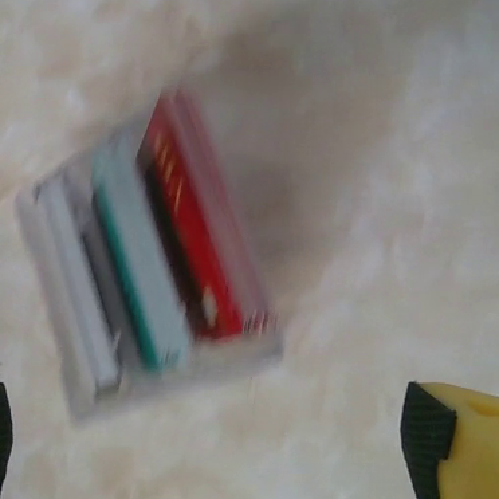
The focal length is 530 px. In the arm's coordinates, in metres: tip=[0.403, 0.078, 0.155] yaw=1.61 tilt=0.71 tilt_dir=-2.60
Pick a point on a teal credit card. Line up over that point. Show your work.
Teal credit card: pixel (121, 205)
Spot straight below the gripper: (334, 343)
Gap right in the picture ≈ -0.066 m
Gap up in the picture ≈ 0.054 m
Picture right, in the arm's axes = (cos(yaw), sin(yaw)) = (cos(1.61), sin(1.61)) = (-0.039, 0.999)
Picture up, in the arm's axes = (-sin(yaw), cos(yaw)) = (-0.999, -0.039)
Move = gap right × picture right + gap up × picture up = -0.066 × (-0.039, 0.999) + 0.054 × (-0.999, -0.039) = (-0.051, -0.068) m
New position = tip + move = (0.403, 0.078) + (-0.051, -0.068) = (0.352, 0.010) m
Length of the move = √((-0.051)² + (-0.068)²) = 0.085 m
Already lined up (within 0.02 m)? 0.085 ≥ 0.02, so no
